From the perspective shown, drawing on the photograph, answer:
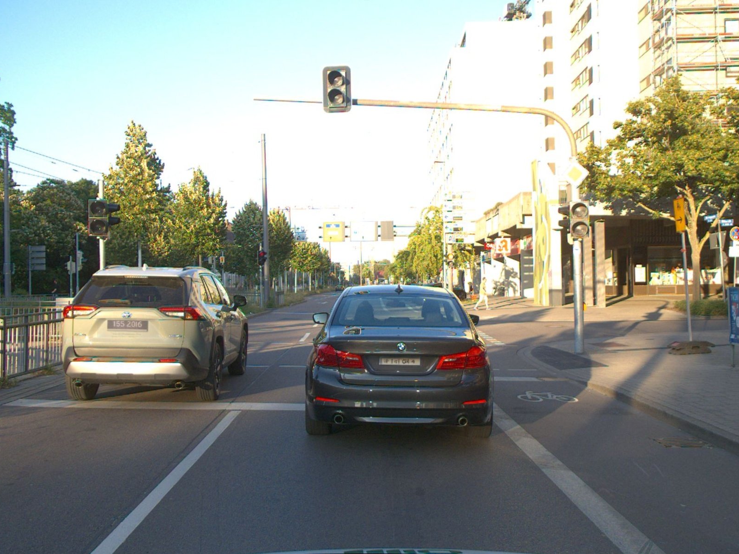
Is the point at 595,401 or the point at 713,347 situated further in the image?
the point at 713,347

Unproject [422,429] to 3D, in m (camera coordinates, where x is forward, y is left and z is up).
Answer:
(7.16, -0.51, -1.39)

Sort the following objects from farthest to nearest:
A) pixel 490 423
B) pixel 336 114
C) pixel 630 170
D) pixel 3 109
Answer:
pixel 3 109 → pixel 630 170 → pixel 336 114 → pixel 490 423

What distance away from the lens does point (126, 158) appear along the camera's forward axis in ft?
82.1

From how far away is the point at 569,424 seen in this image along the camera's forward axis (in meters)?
8.18

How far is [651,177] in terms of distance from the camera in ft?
106

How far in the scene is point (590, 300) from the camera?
129ft

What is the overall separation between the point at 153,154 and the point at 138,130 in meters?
0.97

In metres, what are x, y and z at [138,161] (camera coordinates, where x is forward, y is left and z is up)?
(25.47, 7.92, 3.76)

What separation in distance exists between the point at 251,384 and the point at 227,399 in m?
1.31

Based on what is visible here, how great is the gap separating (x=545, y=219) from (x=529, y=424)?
35478 mm

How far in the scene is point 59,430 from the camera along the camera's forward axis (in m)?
7.56

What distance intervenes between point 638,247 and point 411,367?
4471 centimetres

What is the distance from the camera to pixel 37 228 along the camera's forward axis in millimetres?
71549

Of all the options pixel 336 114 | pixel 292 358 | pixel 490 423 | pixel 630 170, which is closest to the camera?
pixel 490 423

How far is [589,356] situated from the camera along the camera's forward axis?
14677 mm

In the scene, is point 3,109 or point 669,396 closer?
point 669,396

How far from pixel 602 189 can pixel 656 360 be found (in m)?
23.1

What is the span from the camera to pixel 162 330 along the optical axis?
28.1ft

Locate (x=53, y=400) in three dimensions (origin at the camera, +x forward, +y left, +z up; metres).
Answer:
(9.30, 3.95, -1.48)

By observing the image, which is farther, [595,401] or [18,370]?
[18,370]

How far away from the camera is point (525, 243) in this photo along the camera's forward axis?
54.1 m

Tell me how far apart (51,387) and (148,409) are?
2.54m
